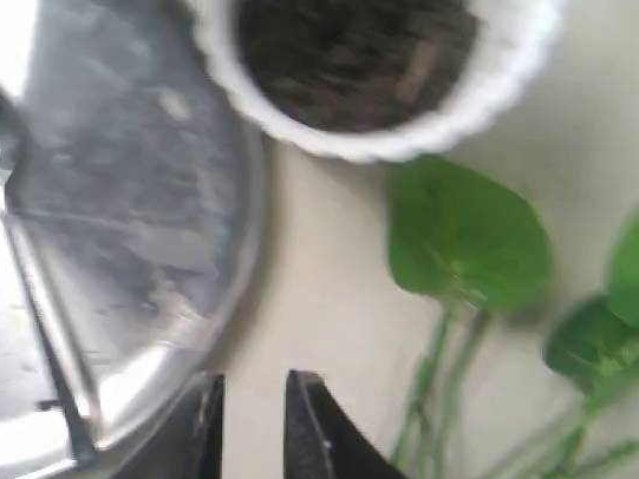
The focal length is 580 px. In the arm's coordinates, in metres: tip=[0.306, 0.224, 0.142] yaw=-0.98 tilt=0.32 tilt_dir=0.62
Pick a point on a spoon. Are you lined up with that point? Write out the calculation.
Spoon: at (7, 225)
Where the gripper would land: (255, 309)
Offset right in the picture ≈ -0.119 m
Offset up in the picture ≈ 0.039 m
Picture right, in the arm's axes = (cos(yaw), sin(yaw)) = (cos(-0.98), sin(-0.98)) = (0.557, -0.830)
Picture up, in the arm's axes = (-sin(yaw), cos(yaw)) = (0.830, 0.557)
Move = offset right × picture right + offset up × picture up = -0.119 × (0.557, -0.830) + 0.039 × (0.830, 0.557) = (-0.034, 0.120) m
Goal = tip + move = (0.306, 0.224) + (-0.034, 0.120) = (0.272, 0.344) m
Length of the move = √((-0.034)² + 0.120²) = 0.125 m
Lined up (within 0.02 m)? 0.125 ≥ 0.02, so no
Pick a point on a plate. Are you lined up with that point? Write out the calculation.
Plate: at (144, 177)
Where the gripper would land: (255, 309)
Offset right in the picture ≈ -0.055 m
Offset up in the picture ≈ 0.063 m
Picture right, in the arm's axes = (cos(yaw), sin(yaw)) = (cos(-0.98), sin(-0.98)) = (0.557, -0.830)
Picture up, in the arm's axes = (-sin(yaw), cos(yaw)) = (0.830, 0.557)
Move = offset right × picture right + offset up × picture up = -0.055 × (0.557, -0.830) + 0.063 × (0.830, 0.557) = (0.022, 0.081) m
Goal = tip + move = (0.306, 0.224) + (0.022, 0.081) = (0.328, 0.305) m
Length of the move = √(0.022² + 0.081²) = 0.084 m
Lined up (within 0.02 m)? 0.084 ≥ 0.02, so no
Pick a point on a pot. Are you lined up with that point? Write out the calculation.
Pot: at (509, 71)
Where the gripper would land: (255, 309)
Offset right in the picture ≈ 0.087 m
Offset up in the picture ≈ 0.095 m
Picture right, in the arm's axes = (cos(yaw), sin(yaw)) = (cos(-0.98), sin(-0.98)) = (0.557, -0.830)
Picture up, in the arm's axes = (-sin(yaw), cos(yaw)) = (0.830, 0.557)
Move = offset right × picture right + offset up × picture up = 0.087 × (0.557, -0.830) + 0.095 × (0.830, 0.557) = (0.127, -0.019) m
Goal = tip + move = (0.306, 0.224) + (0.127, -0.019) = (0.433, 0.205) m
Length of the move = √(0.127² + (-0.019)²) = 0.128 m
Lined up (within 0.02 m)? 0.128 ≥ 0.02, so no
